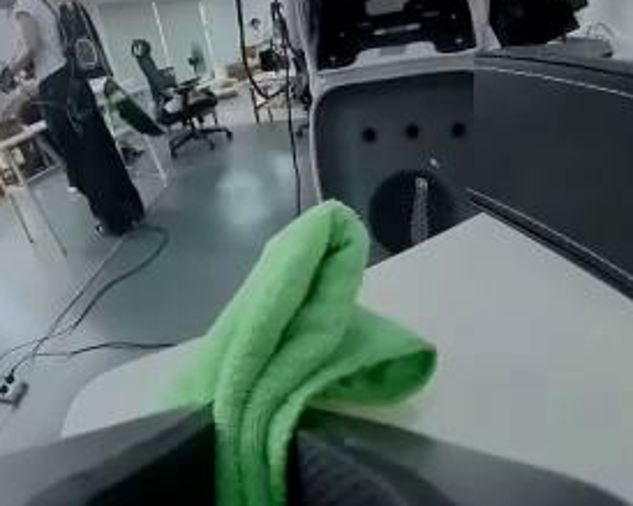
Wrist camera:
Tell me the depth offset from the green cloth at (276,414) to the point at (165,317).
a) 123 cm
b) 373 cm
c) 214 cm
-> a
Distance of the point at (516,61) from the lens?
a) 30 cm
b) 9 cm
c) 16 cm
d) 55 cm
-> c
Checking: how far is the point at (146,218) from my camera right now?
a) 102 cm
b) 25 cm
c) 207 cm
d) 50 cm
-> c
Report the depth value at the point at (557,253).
a) 31 cm
b) 18 cm
c) 56 cm
d) 99 cm
-> b
How far into the scene is the point at (329,382), counting from the camera?
a) 10 cm
b) 5 cm
-> a
In the actual world, the point at (158,273) is how far from the green cloth at (276,414)?
a) 473 cm
b) 166 cm
c) 280 cm
-> b
Checking: how far is the point at (158,273) from my camera right now?
a) 157 cm
b) 48 cm
c) 86 cm
d) 285 cm
-> a
